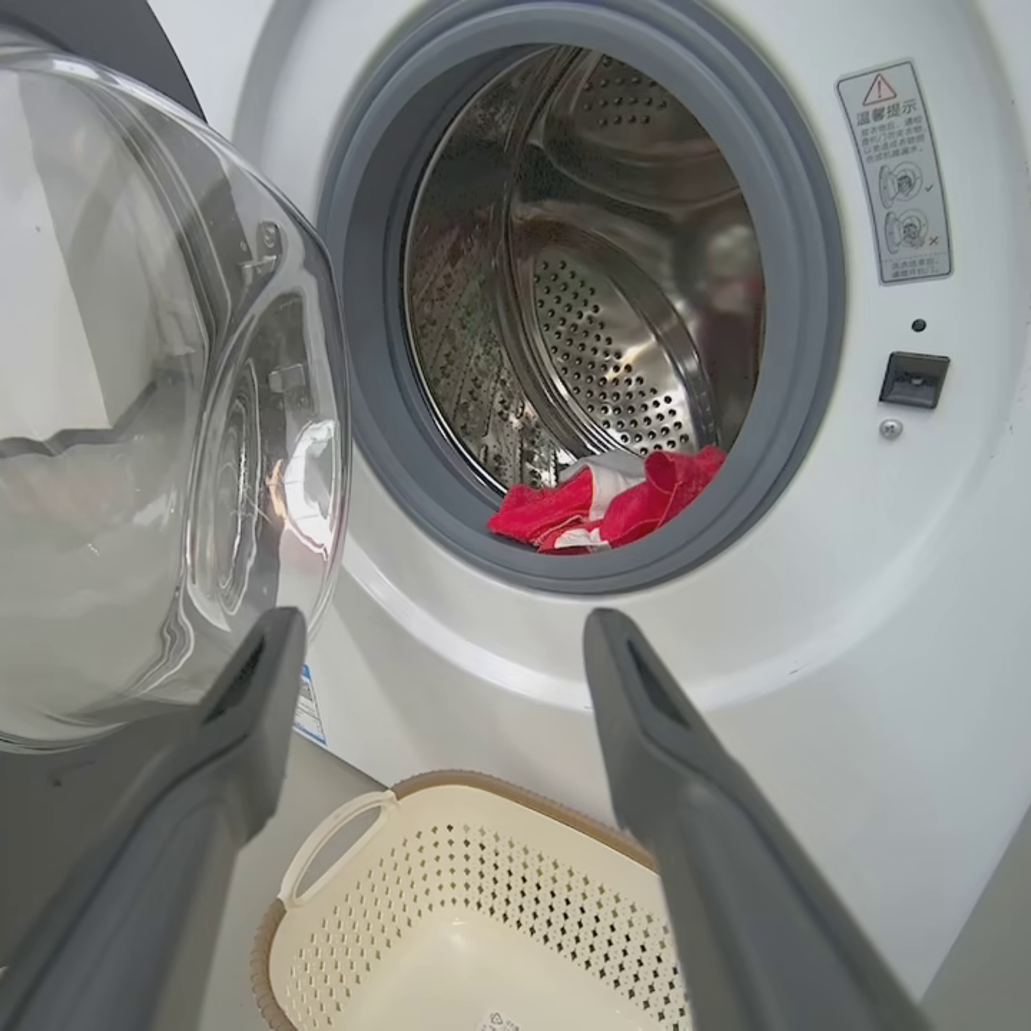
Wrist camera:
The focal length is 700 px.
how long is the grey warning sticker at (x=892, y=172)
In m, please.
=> 0.083 m
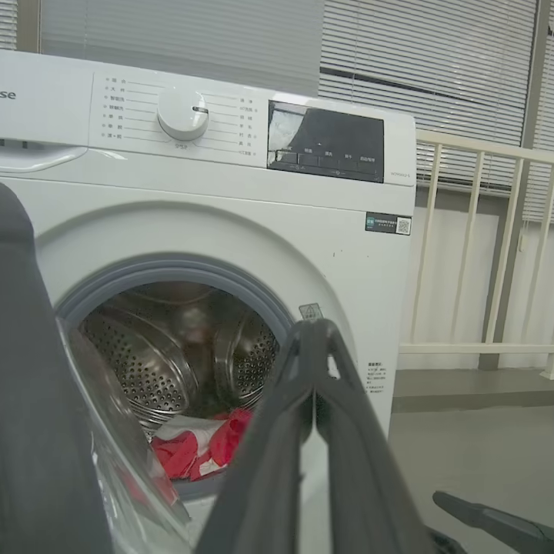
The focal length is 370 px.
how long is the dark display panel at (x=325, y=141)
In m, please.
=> 0.146 m
